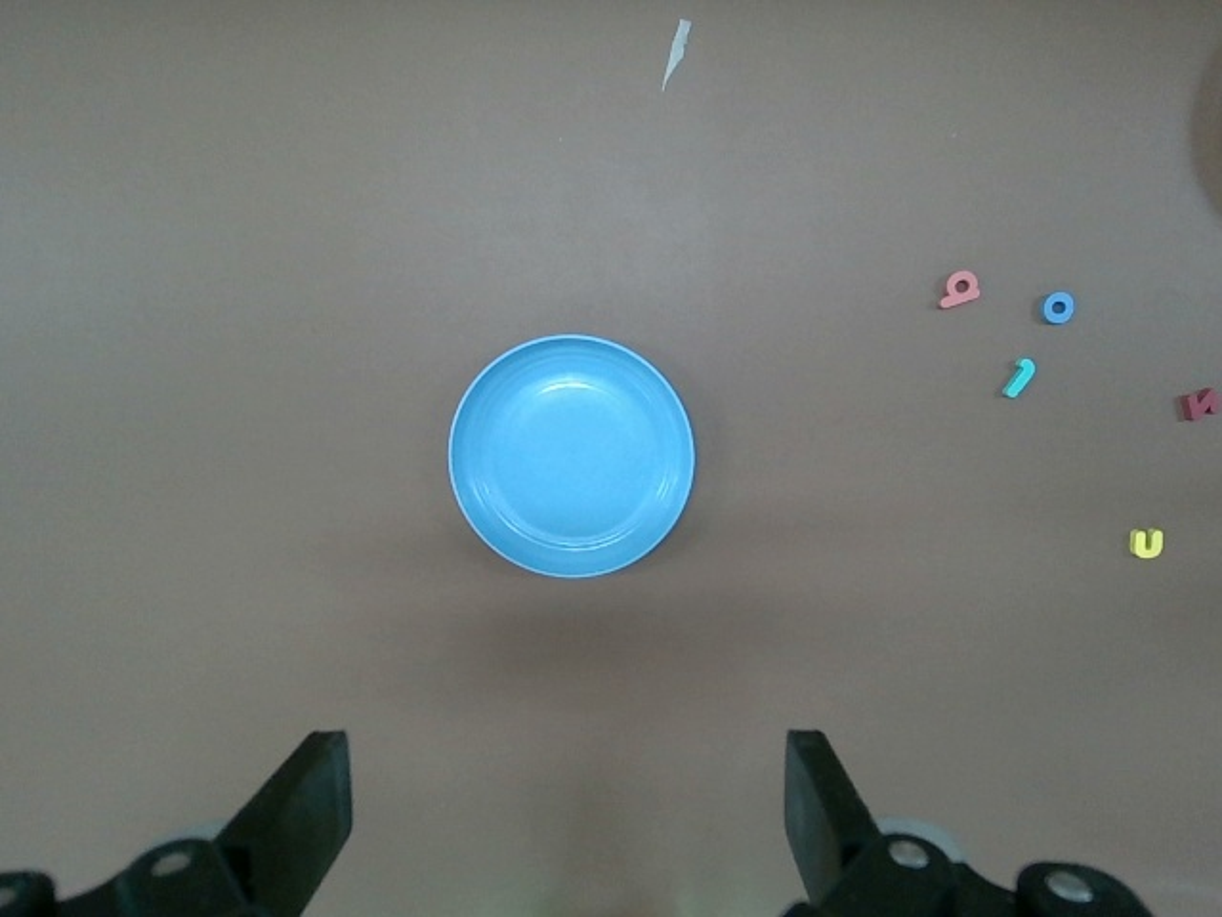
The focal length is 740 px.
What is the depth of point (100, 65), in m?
0.571
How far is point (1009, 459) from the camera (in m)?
0.619
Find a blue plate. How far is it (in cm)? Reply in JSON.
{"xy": [573, 455], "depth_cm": 61.2}
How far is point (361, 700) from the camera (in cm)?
65.4
